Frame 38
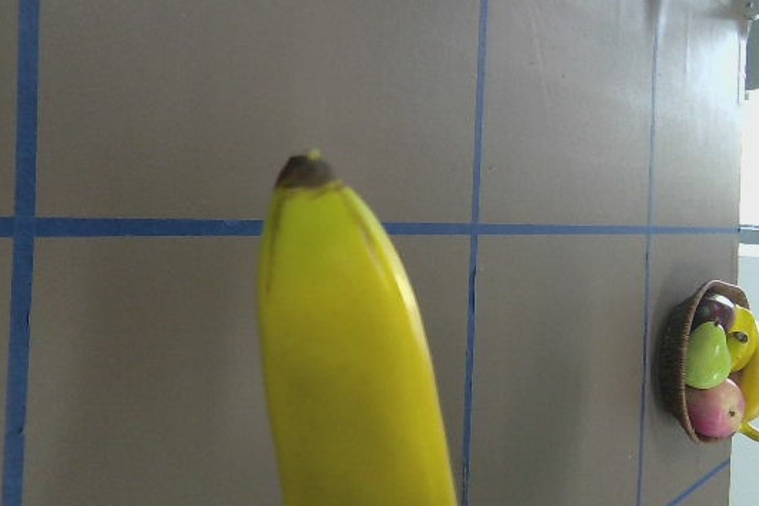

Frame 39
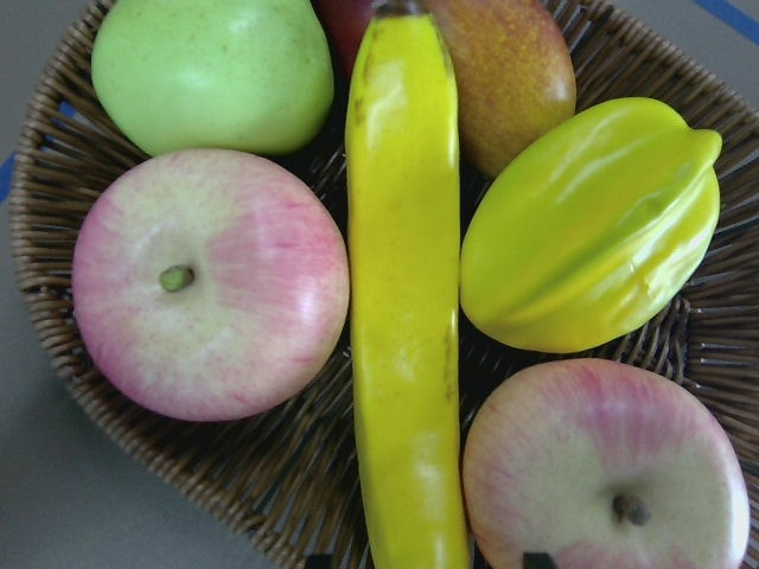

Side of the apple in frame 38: right.
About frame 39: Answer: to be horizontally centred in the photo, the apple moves right.
